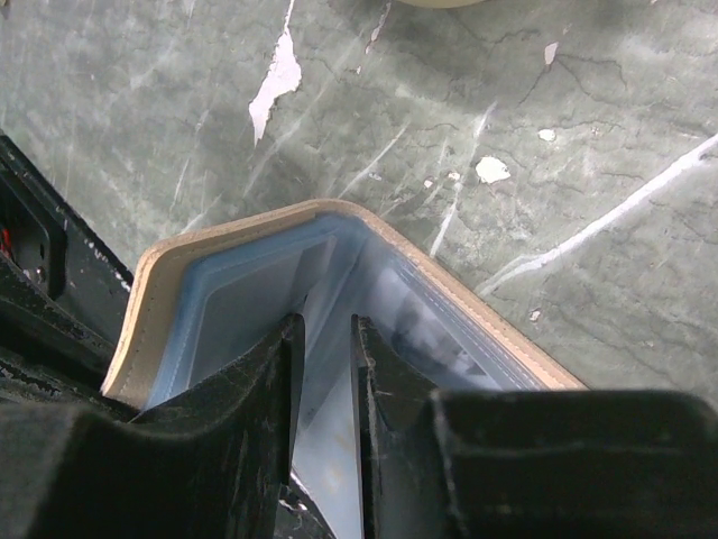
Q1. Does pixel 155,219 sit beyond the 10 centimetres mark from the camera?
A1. yes

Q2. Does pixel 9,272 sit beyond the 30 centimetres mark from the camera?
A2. no

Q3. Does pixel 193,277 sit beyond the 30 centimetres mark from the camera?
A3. no

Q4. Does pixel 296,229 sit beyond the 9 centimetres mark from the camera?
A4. yes

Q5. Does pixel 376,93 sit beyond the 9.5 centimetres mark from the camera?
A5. yes

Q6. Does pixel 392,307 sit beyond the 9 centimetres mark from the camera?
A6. yes

